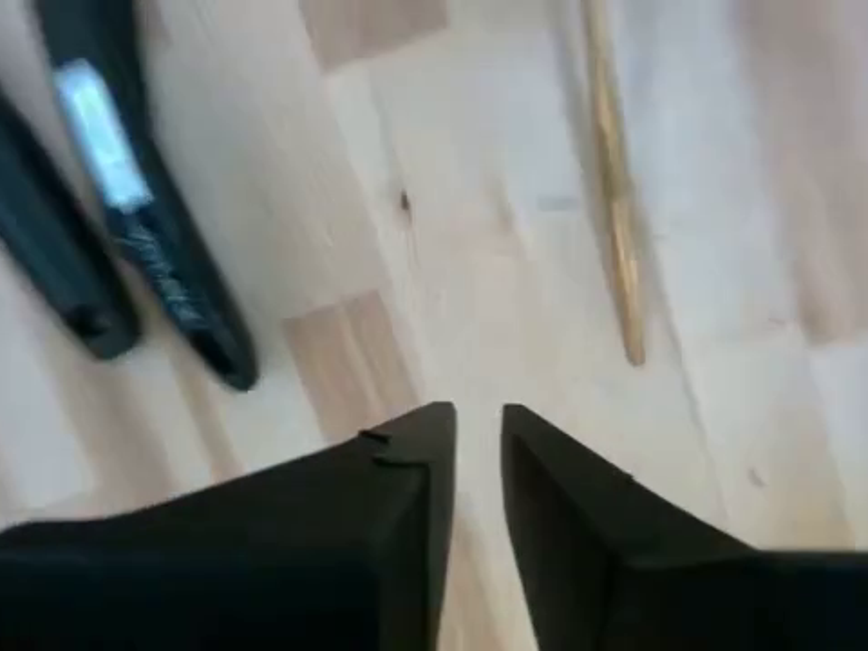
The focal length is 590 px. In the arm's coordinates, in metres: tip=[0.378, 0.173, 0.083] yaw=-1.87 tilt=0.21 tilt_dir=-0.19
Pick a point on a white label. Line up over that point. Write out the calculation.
White label: at (89, 107)
Where the gripper would land: (460, 339)
Offset right in the image ≈ -0.106 m
Offset up in the image ≈ 0.071 m
Image right, in the arm's axes = (cos(yaw), sin(yaw)) = (cos(-1.87), sin(-1.87)) = (-0.295, -0.956)
Image up, in the arm's axes = (-sin(yaw), cos(yaw)) = (0.956, -0.295)
Move = offset right * image right + offset up * image up = -0.106 * (-0.295, -0.956) + 0.071 * (0.956, -0.295) = (0.099, 0.080) m
New position = tip + move = (0.378, 0.173) + (0.099, 0.080) = (0.477, 0.253) m
Length of the move = sqrt(0.099^2 + 0.080^2) = 0.127 m
Lined up before the move (within 0.02 m)? 0.127 >= 0.02, so no
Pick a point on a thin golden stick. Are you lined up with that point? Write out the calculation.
Thin golden stick: at (604, 89)
Where the gripper would land: (460, 339)
Offset right in the image ≈ 0.046 m
Offset up in the image ≈ 0.083 m
Image right, in the arm's axes = (cos(yaw), sin(yaw)) = (cos(-1.87), sin(-1.87)) = (-0.295, -0.956)
Image up, in the arm's axes = (-sin(yaw), cos(yaw)) = (0.956, -0.295)
Move = offset right * image right + offset up * image up = 0.046 * (-0.295, -0.956) + 0.083 * (0.956, -0.295) = (0.066, -0.068) m
New position = tip + move = (0.378, 0.173) + (0.066, -0.068) = (0.444, 0.105) m
Length of the move = sqrt(0.066^2 + (-0.068)^2) = 0.095 m
Lined up (within 0.02 m)? 0.095 >= 0.02, so no
